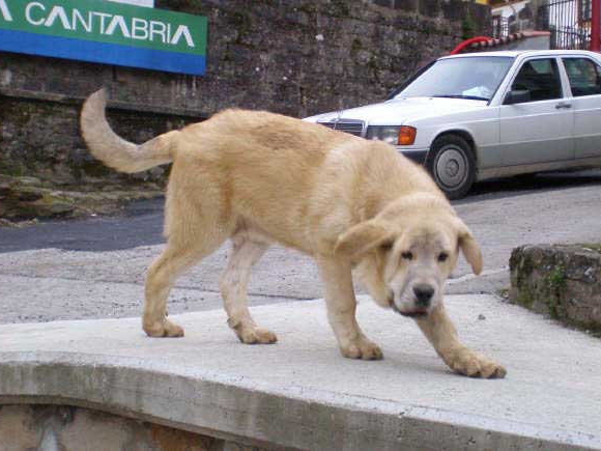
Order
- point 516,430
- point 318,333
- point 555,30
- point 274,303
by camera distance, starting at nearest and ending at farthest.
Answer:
point 516,430
point 318,333
point 274,303
point 555,30

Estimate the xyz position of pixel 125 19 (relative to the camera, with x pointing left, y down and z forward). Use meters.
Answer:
(2.71, -3.20, 14.11)

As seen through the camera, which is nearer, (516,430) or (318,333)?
(516,430)

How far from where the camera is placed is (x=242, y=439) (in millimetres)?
3575

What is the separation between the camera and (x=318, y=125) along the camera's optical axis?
16.1 feet

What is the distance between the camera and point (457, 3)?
1896 cm

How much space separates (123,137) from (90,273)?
6.65m

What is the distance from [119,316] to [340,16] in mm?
11845

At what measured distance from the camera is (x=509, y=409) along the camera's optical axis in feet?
11.0

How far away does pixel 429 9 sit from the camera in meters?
18.4

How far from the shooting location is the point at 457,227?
13.3 ft

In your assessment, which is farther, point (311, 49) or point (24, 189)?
point (311, 49)

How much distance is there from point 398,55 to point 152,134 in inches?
227

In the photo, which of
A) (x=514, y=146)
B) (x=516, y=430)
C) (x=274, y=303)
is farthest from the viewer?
(x=514, y=146)

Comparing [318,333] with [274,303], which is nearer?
[318,333]

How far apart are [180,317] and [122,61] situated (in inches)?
366

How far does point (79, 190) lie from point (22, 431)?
9.74m

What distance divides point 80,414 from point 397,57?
14.7 m

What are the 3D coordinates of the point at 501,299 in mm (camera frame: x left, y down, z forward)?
(-1377, 505, 6255)

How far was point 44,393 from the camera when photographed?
408 cm

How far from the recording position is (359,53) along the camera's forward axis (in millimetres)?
17348

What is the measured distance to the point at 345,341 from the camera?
436cm

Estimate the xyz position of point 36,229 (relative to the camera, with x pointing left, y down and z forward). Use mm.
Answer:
(3231, 51, 11137)
